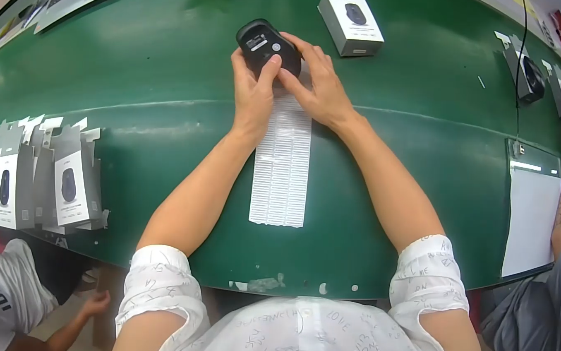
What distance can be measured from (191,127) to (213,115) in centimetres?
4.0

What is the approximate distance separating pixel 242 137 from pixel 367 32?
276mm

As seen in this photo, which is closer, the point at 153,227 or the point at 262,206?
the point at 153,227

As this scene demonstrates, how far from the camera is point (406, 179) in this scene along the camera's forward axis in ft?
1.010

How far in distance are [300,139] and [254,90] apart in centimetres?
11.1

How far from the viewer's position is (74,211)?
28.5 centimetres

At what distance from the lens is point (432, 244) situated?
11.07 inches

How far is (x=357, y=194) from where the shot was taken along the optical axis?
378mm

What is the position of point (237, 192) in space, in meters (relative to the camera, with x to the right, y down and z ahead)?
(-0.062, 0.024, 0.368)

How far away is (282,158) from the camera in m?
0.379

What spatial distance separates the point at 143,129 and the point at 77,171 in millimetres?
139

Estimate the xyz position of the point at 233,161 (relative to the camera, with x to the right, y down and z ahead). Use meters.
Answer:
(-0.062, -0.019, 0.332)

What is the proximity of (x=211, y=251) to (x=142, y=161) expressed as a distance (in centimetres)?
19.0

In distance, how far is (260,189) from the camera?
37.7cm

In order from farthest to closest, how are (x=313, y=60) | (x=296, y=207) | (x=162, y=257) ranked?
(x=296, y=207) → (x=313, y=60) → (x=162, y=257)

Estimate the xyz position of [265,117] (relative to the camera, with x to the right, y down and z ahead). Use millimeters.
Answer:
(-17, -74, 318)

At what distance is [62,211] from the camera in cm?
28.2

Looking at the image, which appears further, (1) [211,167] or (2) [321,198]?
(2) [321,198]

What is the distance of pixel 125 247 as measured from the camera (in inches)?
14.77

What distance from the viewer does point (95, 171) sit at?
1.147 feet

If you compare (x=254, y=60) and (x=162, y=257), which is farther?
(x=254, y=60)

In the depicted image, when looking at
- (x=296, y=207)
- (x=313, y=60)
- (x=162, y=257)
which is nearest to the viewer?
(x=162, y=257)

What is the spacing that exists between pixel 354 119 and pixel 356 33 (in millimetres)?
159
